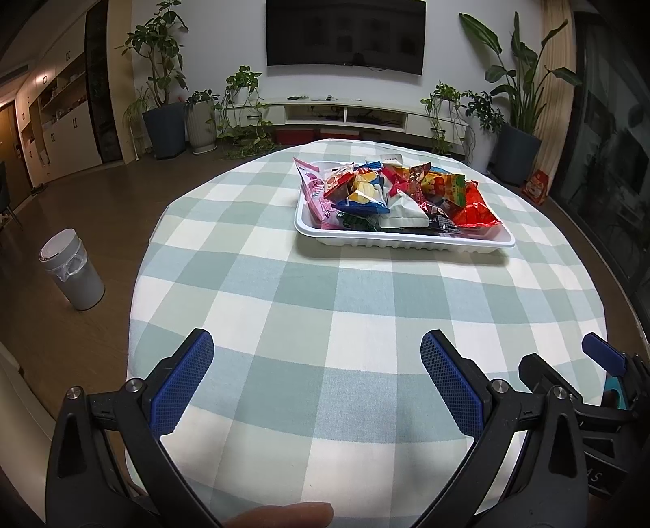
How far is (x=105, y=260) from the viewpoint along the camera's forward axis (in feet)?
3.488

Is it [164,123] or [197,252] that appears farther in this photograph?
[164,123]

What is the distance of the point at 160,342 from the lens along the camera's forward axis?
0.194 m

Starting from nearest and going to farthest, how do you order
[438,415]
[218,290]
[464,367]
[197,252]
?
[464,367], [438,415], [218,290], [197,252]

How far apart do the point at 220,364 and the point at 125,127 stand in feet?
10.281

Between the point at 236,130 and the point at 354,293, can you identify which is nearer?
the point at 354,293

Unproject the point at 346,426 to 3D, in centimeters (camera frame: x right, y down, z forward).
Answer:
(2.1, 11.9, 15.1)

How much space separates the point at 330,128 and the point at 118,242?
200.3 cm

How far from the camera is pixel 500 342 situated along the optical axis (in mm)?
194

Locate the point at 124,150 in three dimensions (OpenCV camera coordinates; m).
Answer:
(-2.243, -1.286, 2.076)

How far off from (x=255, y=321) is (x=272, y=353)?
0.038 meters

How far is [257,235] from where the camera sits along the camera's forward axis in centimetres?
31.6

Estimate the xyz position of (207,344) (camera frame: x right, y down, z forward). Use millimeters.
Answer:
(-50, 38, 102)

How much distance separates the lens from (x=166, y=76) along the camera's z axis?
178.4 cm

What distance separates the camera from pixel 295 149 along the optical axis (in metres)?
0.565

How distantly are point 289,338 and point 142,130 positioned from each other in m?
3.175

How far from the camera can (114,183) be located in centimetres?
186.9

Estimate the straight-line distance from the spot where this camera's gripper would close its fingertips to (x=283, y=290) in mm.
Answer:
124

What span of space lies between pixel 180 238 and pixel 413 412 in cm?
33.6

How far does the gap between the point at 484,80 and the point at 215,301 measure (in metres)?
2.888

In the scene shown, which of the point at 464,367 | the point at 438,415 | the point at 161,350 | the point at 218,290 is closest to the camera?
the point at 464,367

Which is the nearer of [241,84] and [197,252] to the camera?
[197,252]

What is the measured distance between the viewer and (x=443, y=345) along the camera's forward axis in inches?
3.60

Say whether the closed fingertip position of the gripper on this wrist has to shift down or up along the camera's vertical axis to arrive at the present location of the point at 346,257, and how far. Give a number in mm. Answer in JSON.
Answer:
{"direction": "up", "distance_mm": 39}

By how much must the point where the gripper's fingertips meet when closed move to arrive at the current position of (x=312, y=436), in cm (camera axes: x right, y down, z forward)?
(-0.3, 8.9, 1.6)

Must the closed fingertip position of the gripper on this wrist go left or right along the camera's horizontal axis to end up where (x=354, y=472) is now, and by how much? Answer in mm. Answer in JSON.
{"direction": "right", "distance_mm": 25}

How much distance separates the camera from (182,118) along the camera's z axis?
201.4 cm
